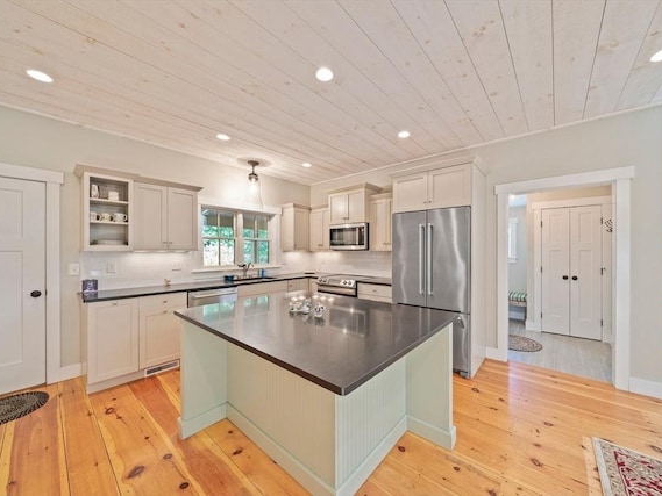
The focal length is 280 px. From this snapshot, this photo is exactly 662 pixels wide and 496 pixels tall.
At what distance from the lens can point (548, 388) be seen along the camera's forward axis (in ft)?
8.77

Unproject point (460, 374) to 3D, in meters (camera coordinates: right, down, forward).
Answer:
(1.42, 1.38, 2.99)

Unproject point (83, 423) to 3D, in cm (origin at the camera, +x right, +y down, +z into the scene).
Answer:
(-195, 139, 227)

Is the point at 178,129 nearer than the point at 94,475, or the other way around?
the point at 94,475

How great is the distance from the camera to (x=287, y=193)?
5241 mm

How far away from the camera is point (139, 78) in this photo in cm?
219

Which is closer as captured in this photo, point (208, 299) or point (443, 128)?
point (443, 128)

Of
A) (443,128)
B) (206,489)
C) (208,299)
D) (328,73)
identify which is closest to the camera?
(206,489)

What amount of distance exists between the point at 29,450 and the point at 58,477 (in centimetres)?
47

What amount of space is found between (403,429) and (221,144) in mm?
3572

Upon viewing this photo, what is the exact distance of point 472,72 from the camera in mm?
2020

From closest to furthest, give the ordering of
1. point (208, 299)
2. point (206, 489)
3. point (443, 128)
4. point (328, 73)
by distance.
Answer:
point (206, 489), point (328, 73), point (443, 128), point (208, 299)

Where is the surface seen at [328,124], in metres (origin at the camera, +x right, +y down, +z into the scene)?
(-0.01, -1.30, 2.92)

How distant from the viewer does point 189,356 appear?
6.81 ft

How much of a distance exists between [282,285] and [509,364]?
3.26 m

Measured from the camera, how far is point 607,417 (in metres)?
2.20

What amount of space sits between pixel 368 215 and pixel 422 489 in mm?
3285

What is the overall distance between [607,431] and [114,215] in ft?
16.4

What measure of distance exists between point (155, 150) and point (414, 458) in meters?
4.24

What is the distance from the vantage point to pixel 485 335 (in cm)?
338

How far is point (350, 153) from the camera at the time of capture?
3.84m

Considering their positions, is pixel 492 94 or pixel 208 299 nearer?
pixel 492 94

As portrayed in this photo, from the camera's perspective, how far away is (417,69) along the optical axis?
1988 millimetres
